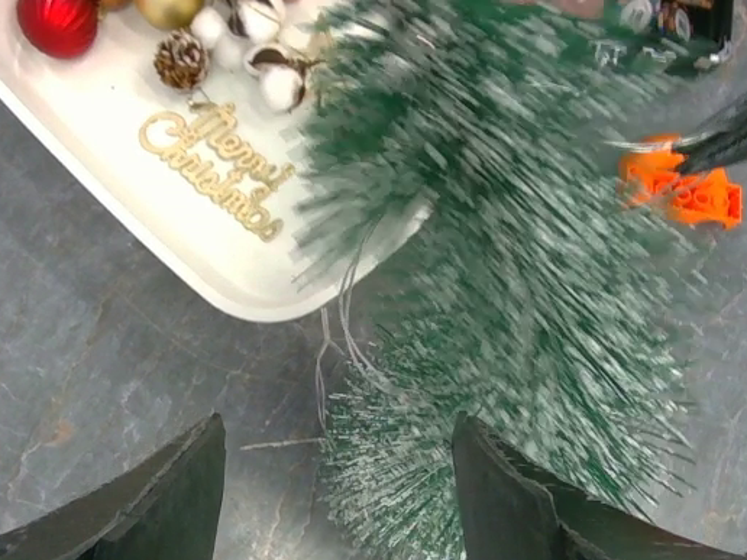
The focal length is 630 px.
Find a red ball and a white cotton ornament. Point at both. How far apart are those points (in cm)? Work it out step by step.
Red ball: at (74, 29), depth ~ 46.8 cm
White cotton ornament: at (207, 28), depth ~ 47.5 cm
Difference across the image ~ 9.9 cm
Depth difference = 47.5 - 46.8 = 0.7 cm
Total distance = sqrt(difference across the image**2 + depth difference**2) = sqrt(9.9**2 + 0.7**2) = 9.9 cm
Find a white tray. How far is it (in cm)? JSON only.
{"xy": [83, 100], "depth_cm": 49.7}
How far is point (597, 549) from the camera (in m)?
0.073
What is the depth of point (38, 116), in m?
0.457
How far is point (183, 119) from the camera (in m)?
0.500
